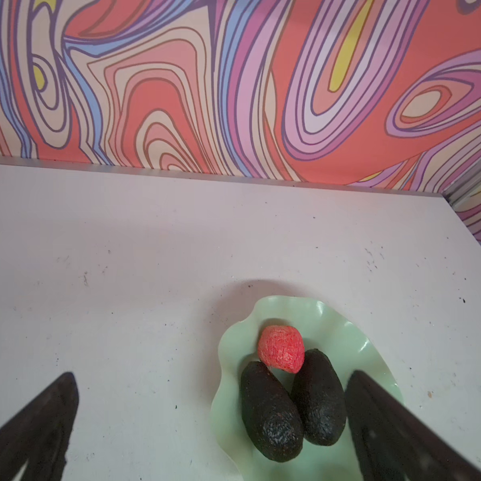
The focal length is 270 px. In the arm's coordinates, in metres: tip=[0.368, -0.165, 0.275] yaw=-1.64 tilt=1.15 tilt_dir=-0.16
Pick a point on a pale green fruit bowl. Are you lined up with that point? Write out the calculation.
Pale green fruit bowl: at (328, 463)
Where the gripper would land, going straight down: (156, 445)
Offset right in the picture ≈ 0.197 m
Offset up in the picture ≈ -0.017 m
Picture right, in the arm's axes = (cos(yaw), sin(yaw)) = (cos(-1.64), sin(-1.64)) = (-0.069, -0.998)
Picture up, in the arm's axes = (-sin(yaw), cos(yaw)) = (0.998, -0.069)
Move = offset right · picture right + offset up · picture up = 0.197 · (-0.069, -0.998) + (-0.017) · (0.998, -0.069) = (-0.031, -0.195) m
New position = tip + move = (0.368, -0.165) + (-0.031, -0.195) = (0.337, -0.360) m
Distance to move = √((-0.031)² + (-0.195)²) = 0.197 m
Lined up (within 0.02 m)? 0.197 ≥ 0.02, so no
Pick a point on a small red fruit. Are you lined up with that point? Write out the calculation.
Small red fruit: at (280, 344)
Where the gripper would land, going straight down: (156, 445)
Offset right in the picture ≈ 0.127 m
Offset up in the picture ≈ 0.084 m
Picture right, in the arm's axes = (cos(yaw), sin(yaw)) = (cos(-1.64), sin(-1.64)) = (-0.069, -0.998)
Picture up, in the arm's axes = (-sin(yaw), cos(yaw)) = (0.998, -0.069)
Move = offset right · picture right + offset up · picture up = 0.127 · (-0.069, -0.998) + 0.084 · (0.998, -0.069) = (0.075, -0.133) m
New position = tip + move = (0.368, -0.165) + (0.075, -0.133) = (0.443, -0.298) m
Distance to move = √(0.075² + (-0.133)²) = 0.153 m
Lined up (within 0.02 m)? 0.153 ≥ 0.02, so no
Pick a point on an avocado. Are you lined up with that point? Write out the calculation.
Avocado: at (269, 411)
Where the gripper would land, going straight down: (156, 445)
Offset right in the picture ≈ 0.109 m
Offset up in the picture ≈ 0.023 m
Picture right, in the arm's axes = (cos(yaw), sin(yaw)) = (cos(-1.64), sin(-1.64)) = (-0.069, -0.998)
Picture up, in the arm's axes = (-sin(yaw), cos(yaw)) = (0.998, -0.069)
Move = offset right · picture right + offset up · picture up = 0.109 · (-0.069, -0.998) + 0.023 · (0.998, -0.069) = (0.015, -0.110) m
New position = tip + move = (0.368, -0.165) + (0.015, -0.110) = (0.383, -0.275) m
Distance to move = √(0.015² + (-0.110)²) = 0.111 m
Lined up (within 0.02 m)? 0.111 ≥ 0.02, so no
